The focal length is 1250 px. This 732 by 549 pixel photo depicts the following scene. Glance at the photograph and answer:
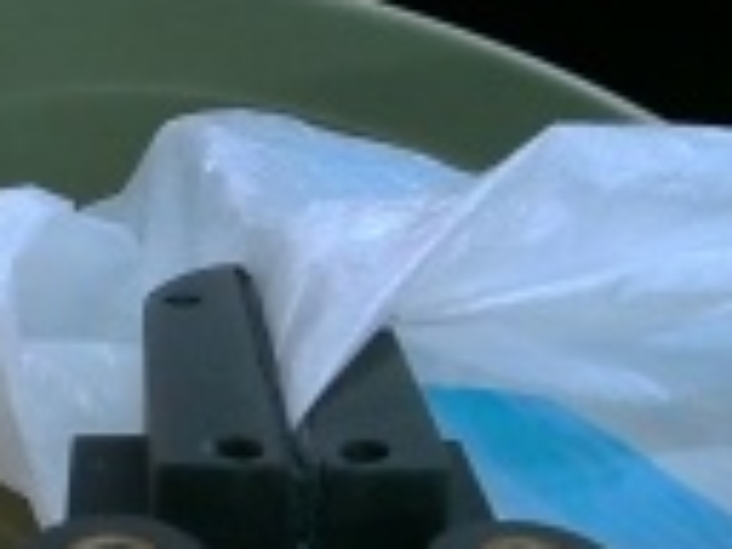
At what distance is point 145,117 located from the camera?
31.3cm

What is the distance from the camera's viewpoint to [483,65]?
1.080 ft

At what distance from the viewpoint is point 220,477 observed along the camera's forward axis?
3.27 inches

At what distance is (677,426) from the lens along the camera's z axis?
5.55 inches

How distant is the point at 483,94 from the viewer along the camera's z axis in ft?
1.084

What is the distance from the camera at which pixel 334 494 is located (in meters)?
0.086

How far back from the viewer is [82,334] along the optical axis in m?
0.144

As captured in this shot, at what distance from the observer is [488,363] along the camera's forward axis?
0.137 m

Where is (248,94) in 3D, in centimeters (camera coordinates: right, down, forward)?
(-3.1, -4.6, 32.5)

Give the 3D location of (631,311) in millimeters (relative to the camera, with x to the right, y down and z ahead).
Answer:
(28, 4, 139)

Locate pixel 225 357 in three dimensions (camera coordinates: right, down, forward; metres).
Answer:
(-0.012, 0.007, 0.101)

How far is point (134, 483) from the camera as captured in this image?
0.309ft

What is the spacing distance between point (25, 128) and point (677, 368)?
7.48 inches
